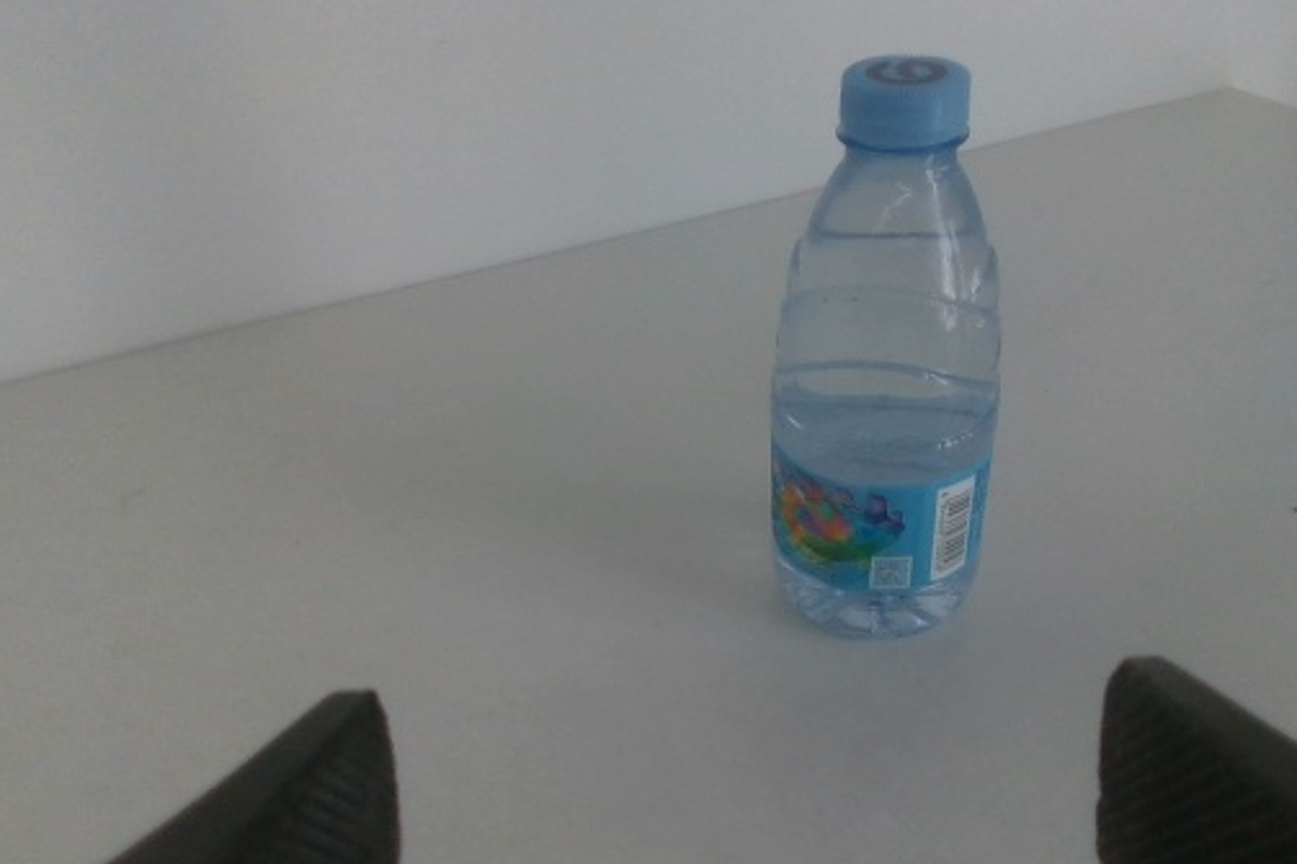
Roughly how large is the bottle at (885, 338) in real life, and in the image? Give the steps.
Actual size ≈ 16.7 cm
Endpoints: (885, 58), (885, 635)
Apparent size = 635 − 58 = 577 px
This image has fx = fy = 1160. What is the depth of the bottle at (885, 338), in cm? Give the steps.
Depth = focal length × actual size ÷ apparent size = 1160 × 16.7 ÷ 577 = 33.6 cm
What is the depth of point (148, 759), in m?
0.322
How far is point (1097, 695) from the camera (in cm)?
33.6
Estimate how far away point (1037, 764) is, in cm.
31.5
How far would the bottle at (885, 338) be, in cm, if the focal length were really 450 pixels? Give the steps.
Depth = focal length × actual size ÷ apparent size = 450 × 16.7 ÷ 577 = 13.0 cm
